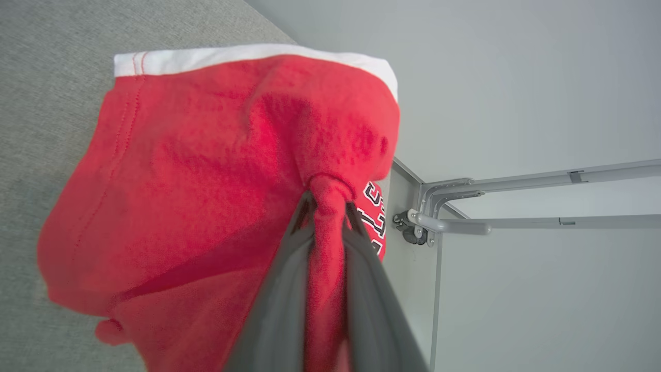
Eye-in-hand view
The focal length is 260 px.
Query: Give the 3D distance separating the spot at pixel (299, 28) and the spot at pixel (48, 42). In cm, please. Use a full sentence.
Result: The distance from the spot at pixel (299, 28) to the spot at pixel (48, 42) is 47.0 centimeters.
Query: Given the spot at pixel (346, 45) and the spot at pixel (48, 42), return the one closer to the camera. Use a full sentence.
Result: Of the two, the spot at pixel (346, 45) and the spot at pixel (48, 42), the one nearest the camera is the spot at pixel (48, 42).
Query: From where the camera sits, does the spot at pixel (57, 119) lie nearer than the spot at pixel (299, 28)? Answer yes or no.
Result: yes
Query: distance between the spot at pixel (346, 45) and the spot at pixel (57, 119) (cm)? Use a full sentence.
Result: The 3D distance between the spot at pixel (346, 45) and the spot at pixel (57, 119) comes to 51.4 centimeters.
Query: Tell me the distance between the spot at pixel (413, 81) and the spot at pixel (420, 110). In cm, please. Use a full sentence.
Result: A string stretched from the spot at pixel (413, 81) to the spot at pixel (420, 110) would measure 8.6 centimeters.
